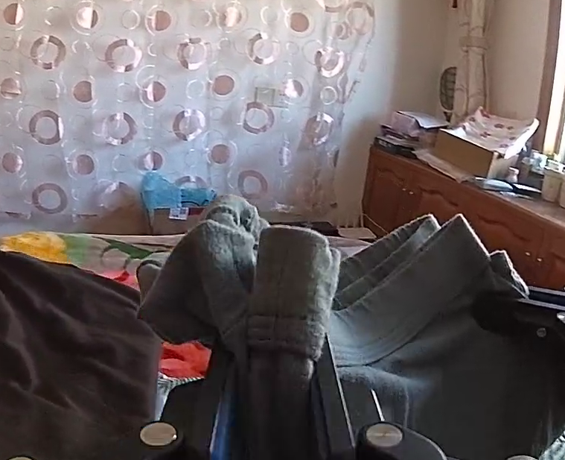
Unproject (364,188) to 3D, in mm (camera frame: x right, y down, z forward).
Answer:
(413, -207, 2308)

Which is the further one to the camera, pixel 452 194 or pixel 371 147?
pixel 371 147

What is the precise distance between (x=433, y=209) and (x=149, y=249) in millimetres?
1195

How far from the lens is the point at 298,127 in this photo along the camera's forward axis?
205.4 centimetres

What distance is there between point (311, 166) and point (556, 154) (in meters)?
1.129

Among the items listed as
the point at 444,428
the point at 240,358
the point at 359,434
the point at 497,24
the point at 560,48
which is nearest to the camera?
the point at 359,434

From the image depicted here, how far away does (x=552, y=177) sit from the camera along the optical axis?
163.3 centimetres

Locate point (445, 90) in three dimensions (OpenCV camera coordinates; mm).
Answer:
(831, -710, 2180)

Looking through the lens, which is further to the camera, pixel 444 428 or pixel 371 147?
pixel 371 147

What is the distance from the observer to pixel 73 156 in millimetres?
1748

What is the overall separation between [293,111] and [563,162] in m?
1.215

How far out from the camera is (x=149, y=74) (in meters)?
1.764

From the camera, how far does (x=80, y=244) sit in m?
1.183

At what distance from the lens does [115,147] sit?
71.36 inches

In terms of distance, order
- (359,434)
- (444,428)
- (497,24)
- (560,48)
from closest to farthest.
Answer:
(359,434)
(444,428)
(560,48)
(497,24)

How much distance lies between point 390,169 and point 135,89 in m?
1.204

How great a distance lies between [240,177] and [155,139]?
1.349ft

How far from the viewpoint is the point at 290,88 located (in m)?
1.982

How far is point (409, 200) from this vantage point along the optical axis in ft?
6.625

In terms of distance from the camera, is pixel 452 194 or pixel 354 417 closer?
pixel 354 417

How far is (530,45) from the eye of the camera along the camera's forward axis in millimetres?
1745

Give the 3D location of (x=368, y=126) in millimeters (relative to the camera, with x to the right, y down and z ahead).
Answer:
(418, -505, 2196)

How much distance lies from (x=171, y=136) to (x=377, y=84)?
1008mm
